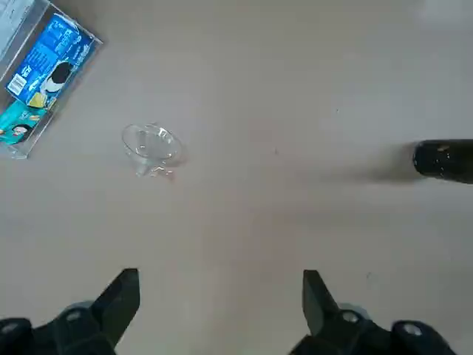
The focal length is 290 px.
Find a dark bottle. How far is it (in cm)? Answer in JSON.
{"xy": [440, 159], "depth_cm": 56.8}
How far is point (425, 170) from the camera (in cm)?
62.1
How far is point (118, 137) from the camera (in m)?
0.635
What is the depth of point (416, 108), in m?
0.633
